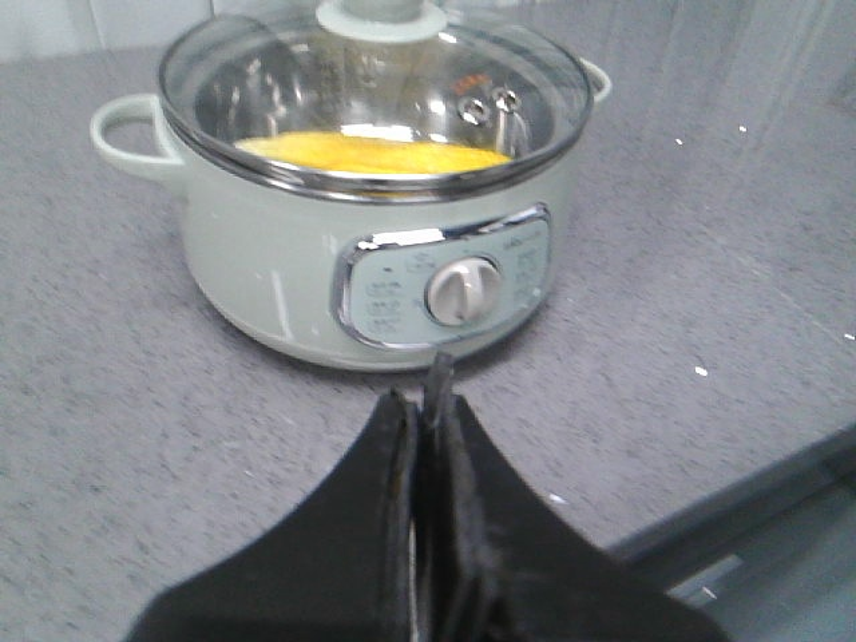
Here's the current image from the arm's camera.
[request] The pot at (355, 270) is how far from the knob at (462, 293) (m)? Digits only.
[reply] 0.052
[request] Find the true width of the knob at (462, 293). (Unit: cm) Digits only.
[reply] 3.8
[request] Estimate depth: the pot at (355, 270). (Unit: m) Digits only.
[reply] 0.307
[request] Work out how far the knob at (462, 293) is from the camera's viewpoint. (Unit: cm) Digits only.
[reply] 31.3
